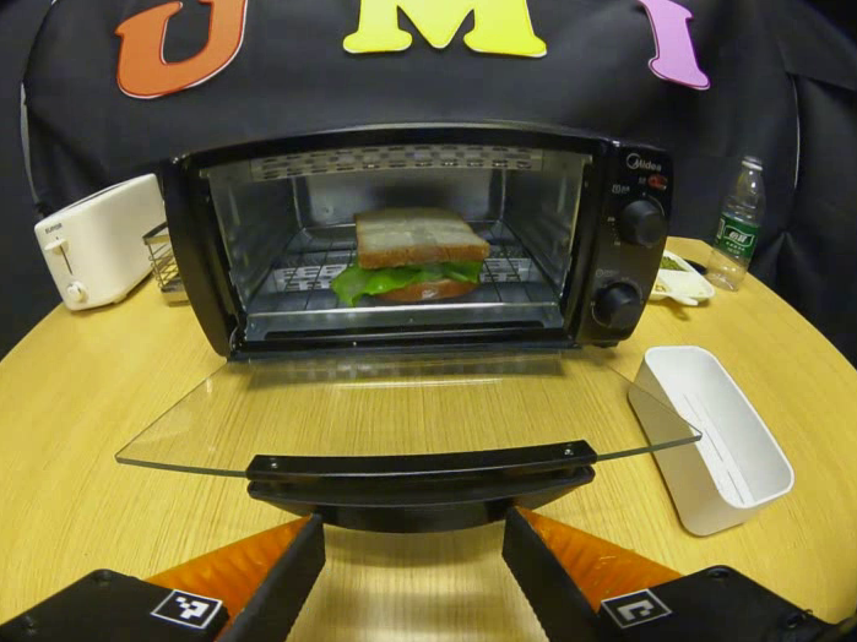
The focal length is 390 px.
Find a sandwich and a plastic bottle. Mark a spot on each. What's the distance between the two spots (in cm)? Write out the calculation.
Sandwich: at (421, 246), depth ≈ 27.0 cm
Plastic bottle: at (737, 234), depth ≈ 35.3 cm
Difference across the image ≈ 41.1 cm
Depth difference = 35.3 − 27.0 = 8.3 cm
Total distance = √(difference across the image² + depth difference²) = √(41.1² + 8.3²) = 41.9 cm
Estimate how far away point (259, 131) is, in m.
0.512
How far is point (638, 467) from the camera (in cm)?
21.1
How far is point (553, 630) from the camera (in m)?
0.079
